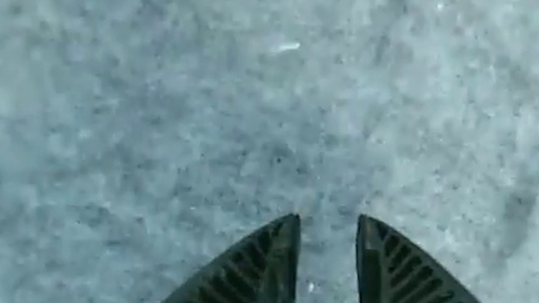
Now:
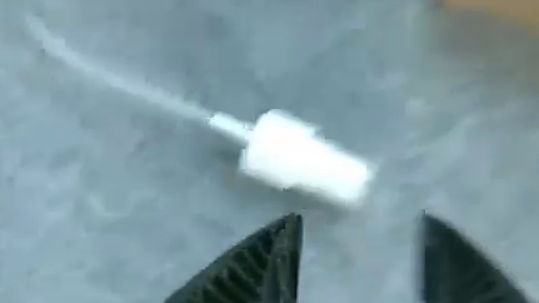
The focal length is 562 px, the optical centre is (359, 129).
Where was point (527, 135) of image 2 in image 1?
out of view
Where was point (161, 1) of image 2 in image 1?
out of view
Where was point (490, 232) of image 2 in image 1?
[122, 1]
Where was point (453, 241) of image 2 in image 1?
on the gripper
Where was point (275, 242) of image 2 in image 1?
on the gripper
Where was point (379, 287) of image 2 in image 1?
out of view
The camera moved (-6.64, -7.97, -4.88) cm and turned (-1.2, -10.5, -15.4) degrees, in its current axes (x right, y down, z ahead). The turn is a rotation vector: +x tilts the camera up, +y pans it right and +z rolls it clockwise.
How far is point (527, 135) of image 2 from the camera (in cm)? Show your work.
Same point in image 1: out of view, so can't triangulate
Depth by eye ≈ 19.6 cm
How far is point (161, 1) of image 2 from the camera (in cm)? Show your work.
Same point in image 1: out of view, so can't triangulate
Depth by eye ≈ 21.5 cm
